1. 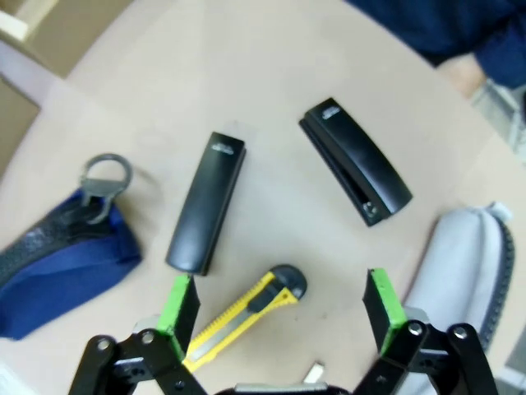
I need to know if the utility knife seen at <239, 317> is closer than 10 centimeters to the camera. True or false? False.
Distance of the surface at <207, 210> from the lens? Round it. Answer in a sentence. I'd say 23 centimeters.
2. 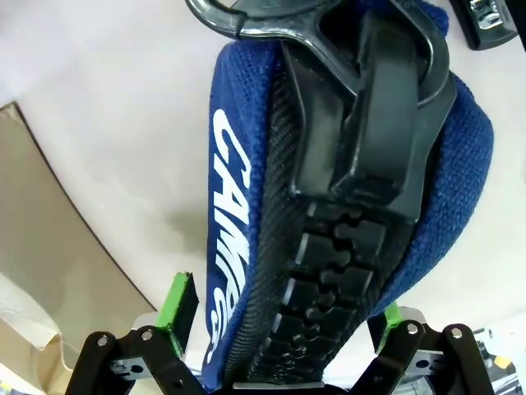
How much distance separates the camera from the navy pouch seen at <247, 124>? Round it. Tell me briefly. Looks like 6 centimeters.
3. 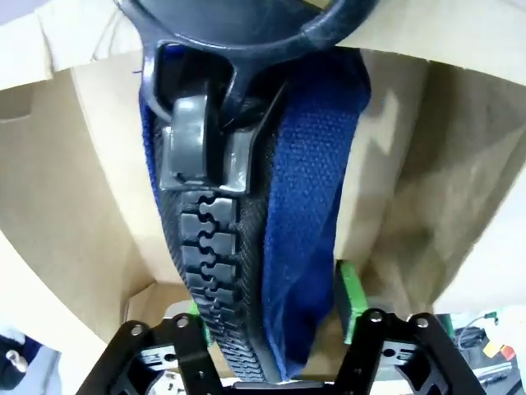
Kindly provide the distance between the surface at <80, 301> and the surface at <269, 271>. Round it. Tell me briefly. Roughly 14 centimeters.
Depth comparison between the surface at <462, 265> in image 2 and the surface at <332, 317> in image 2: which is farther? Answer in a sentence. The more distant is the surface at <462, 265> in image 2.
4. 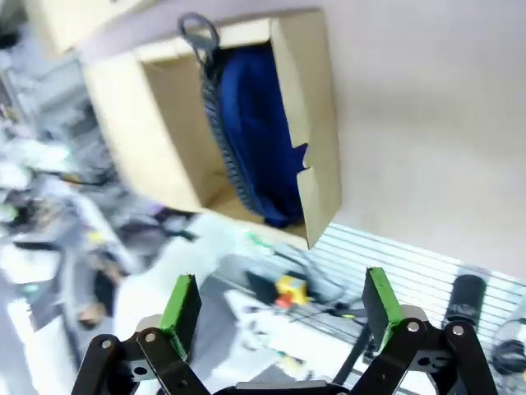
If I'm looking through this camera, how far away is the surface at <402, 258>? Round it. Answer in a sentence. Its depth is about 56 centimeters.
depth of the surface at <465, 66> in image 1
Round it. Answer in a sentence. I'd say 32 centimeters.
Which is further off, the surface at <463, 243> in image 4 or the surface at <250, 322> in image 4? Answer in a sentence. The more distant is the surface at <250, 322> in image 4.
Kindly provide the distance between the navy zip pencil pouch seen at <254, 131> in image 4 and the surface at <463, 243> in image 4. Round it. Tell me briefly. Roughly 27 centimeters.
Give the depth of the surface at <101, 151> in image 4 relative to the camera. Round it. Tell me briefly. Depth: 197 centimeters.
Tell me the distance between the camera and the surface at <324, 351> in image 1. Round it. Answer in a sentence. It's roughly 26 centimeters from the lens.
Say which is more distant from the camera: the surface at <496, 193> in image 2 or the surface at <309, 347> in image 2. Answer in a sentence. The surface at <496, 193> in image 2 is farther.
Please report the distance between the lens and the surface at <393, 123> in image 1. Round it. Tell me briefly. 28 centimeters from the camera.
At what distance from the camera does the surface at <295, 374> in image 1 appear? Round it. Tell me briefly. Depth: 25 centimeters.
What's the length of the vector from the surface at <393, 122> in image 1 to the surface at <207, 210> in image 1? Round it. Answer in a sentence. My estimate is 21 centimeters.
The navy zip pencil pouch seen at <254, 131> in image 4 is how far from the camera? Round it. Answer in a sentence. That's 29 centimeters.
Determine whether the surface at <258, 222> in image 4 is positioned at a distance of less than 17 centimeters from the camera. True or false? False.
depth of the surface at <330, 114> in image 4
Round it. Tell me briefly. Close to 29 centimeters.
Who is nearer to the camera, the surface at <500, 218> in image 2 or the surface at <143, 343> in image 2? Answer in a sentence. It's the surface at <143, 343> in image 2.
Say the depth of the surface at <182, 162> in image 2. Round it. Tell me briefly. About 13 centimeters.
